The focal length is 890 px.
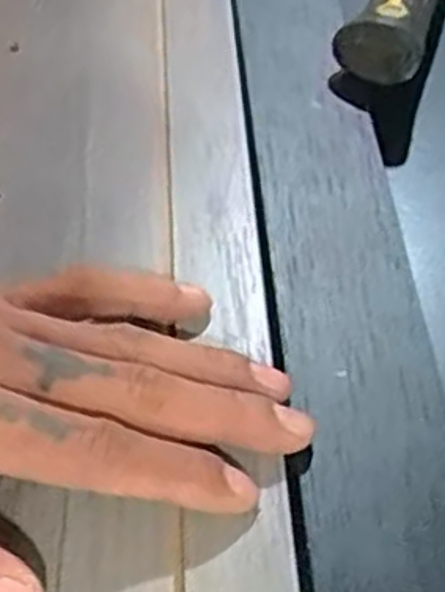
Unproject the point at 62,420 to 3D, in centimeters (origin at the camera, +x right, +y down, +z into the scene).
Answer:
(-4.3, 3.3, 23.8)

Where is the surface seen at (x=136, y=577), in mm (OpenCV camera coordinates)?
(-24, 78, 241)

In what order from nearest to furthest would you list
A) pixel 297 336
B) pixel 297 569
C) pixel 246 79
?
pixel 297 569 → pixel 297 336 → pixel 246 79

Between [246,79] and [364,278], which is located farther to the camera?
[246,79]

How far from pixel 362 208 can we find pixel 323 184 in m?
0.02

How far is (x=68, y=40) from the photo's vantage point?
424 mm

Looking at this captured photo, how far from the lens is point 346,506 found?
25.7 centimetres

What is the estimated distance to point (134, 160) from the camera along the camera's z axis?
14.29 inches

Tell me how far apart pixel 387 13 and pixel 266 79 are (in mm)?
57

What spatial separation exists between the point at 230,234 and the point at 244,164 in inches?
1.54

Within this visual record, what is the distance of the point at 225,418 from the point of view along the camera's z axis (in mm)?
258

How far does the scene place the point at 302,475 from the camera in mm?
262

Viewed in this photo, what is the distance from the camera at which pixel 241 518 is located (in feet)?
0.82

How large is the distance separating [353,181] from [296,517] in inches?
5.94

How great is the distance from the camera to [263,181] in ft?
1.14

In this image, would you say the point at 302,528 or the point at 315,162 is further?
the point at 315,162

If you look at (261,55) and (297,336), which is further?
(261,55)

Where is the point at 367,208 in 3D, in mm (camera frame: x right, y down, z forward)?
(55, -33, 344)

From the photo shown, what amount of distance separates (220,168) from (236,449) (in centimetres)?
13.3

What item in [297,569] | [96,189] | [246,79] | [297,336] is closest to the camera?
[297,569]

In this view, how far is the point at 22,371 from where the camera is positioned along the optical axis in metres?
0.25

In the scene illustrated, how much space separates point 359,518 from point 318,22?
0.826 feet

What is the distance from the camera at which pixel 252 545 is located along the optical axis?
0.806ft
